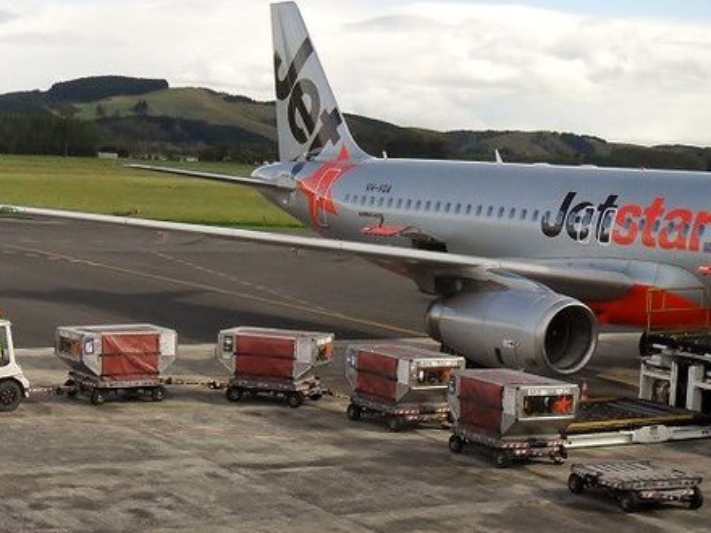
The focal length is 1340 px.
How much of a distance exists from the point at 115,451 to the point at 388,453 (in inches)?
224

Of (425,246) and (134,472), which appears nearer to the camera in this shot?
(134,472)

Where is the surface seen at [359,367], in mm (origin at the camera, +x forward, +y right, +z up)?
(31562, 86, -2394)

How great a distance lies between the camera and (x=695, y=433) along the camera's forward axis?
101 ft

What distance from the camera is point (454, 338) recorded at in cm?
3401

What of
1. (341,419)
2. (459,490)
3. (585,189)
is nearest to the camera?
(459,490)

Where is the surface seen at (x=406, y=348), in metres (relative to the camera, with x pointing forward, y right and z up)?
(31.88, 1.20, -1.95)

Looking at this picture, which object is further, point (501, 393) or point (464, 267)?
point (464, 267)

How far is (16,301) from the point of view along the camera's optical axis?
50058 millimetres

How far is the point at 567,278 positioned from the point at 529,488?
10161 millimetres

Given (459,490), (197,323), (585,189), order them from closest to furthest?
1. (459,490)
2. (585,189)
3. (197,323)

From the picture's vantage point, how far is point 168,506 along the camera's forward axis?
2285 cm

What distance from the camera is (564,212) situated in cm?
3896

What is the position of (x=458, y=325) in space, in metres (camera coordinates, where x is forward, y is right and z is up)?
(33.91, 2.58, -1.50)

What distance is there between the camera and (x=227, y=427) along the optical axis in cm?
3001

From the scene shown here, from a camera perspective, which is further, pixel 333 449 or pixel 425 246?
pixel 425 246

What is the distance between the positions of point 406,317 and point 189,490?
2803 centimetres

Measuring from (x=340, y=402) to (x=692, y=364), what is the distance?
860 cm

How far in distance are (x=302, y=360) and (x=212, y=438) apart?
473 cm

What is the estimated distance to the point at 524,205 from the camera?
40500 millimetres

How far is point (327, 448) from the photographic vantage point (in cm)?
2823

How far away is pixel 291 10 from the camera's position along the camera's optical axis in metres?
53.0

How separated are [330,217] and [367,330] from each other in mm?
4965
